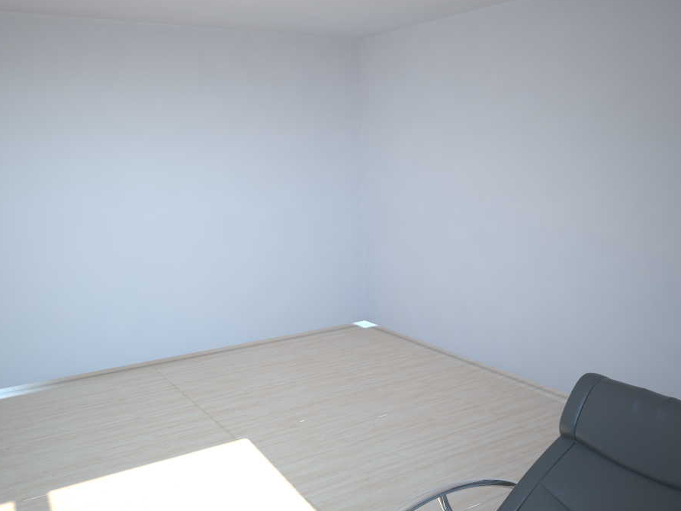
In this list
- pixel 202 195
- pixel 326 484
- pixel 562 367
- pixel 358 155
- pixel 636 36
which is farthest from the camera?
pixel 358 155

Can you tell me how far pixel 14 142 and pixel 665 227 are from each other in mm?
4703

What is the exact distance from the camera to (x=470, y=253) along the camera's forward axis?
5.74 meters

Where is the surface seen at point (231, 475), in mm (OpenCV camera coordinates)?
(-636, 1282, 3956)

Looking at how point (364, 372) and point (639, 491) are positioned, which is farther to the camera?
point (364, 372)

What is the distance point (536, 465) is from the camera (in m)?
2.59

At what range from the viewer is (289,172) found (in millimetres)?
6527

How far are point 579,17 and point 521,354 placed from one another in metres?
2.53

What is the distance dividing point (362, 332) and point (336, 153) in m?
1.83

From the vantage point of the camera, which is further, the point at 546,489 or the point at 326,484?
the point at 326,484

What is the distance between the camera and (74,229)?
5534 mm

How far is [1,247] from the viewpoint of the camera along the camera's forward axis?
17.3 feet

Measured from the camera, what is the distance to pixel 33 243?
212 inches

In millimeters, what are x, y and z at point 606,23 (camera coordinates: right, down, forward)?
(1743, -1521, 4407)

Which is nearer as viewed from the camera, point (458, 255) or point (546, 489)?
point (546, 489)

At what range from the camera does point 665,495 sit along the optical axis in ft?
7.51

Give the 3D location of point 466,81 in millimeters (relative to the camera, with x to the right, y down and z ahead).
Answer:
(1037, -1436, 5556)

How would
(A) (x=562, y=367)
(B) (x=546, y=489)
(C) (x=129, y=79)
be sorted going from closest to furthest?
(B) (x=546, y=489)
(A) (x=562, y=367)
(C) (x=129, y=79)

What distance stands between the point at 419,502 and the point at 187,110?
4.45 metres

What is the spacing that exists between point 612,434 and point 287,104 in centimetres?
469

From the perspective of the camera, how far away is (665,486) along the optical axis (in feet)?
7.61

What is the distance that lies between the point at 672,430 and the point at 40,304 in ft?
15.6

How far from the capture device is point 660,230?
4244 mm
